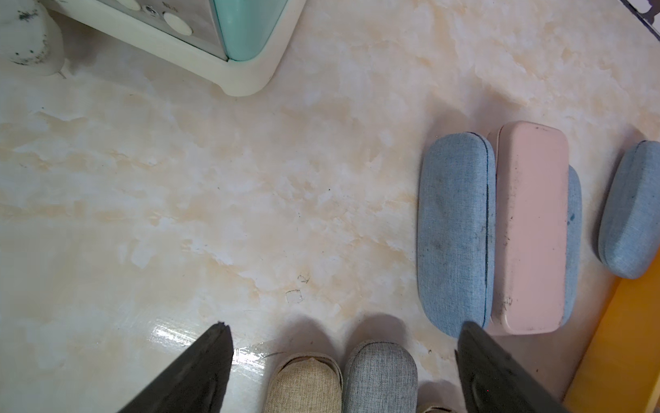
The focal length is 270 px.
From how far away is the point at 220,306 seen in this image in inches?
8.48

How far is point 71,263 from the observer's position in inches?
7.59

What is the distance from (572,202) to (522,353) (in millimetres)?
155

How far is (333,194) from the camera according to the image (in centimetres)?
23.5

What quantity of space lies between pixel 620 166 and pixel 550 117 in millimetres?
111

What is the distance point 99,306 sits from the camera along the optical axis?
0.647ft

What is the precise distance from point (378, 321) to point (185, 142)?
0.213m

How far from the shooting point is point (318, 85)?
229 mm

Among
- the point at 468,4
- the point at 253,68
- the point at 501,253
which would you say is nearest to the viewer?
the point at 253,68

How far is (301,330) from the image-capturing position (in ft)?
0.757

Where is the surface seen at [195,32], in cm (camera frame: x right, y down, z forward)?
(-7.7, -9.4, 15.3)

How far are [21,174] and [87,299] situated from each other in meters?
0.088

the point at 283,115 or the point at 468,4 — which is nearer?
the point at 283,115

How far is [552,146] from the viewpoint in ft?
0.710

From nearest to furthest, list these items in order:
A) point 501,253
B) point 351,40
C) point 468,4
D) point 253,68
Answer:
1. point 253,68
2. point 501,253
3. point 351,40
4. point 468,4

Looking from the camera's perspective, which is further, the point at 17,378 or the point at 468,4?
the point at 468,4

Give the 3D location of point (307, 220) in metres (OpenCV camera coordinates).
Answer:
(-0.018, 0.010, 0.230)

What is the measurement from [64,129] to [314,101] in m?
0.177

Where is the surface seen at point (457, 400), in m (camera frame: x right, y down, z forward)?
(0.124, 0.175, 0.269)

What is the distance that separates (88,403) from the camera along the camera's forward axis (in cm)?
19.7

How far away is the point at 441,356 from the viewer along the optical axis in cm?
26.3

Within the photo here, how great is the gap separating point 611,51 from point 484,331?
0.442 metres
